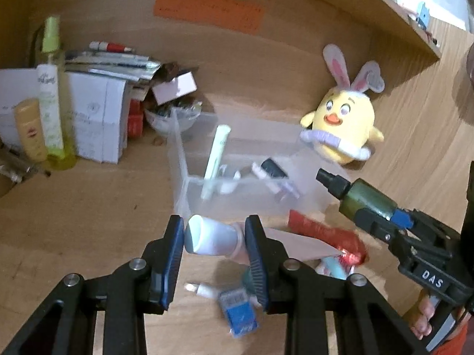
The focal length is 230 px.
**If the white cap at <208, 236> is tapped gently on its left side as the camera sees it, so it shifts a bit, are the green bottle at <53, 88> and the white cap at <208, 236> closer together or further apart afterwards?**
further apart

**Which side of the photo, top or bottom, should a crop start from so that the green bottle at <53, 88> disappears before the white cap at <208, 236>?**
top

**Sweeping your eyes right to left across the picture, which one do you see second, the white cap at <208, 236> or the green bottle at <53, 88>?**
the green bottle

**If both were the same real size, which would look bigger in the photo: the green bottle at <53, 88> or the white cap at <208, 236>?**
the white cap

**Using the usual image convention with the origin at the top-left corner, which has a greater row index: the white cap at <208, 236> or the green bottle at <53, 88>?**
the white cap

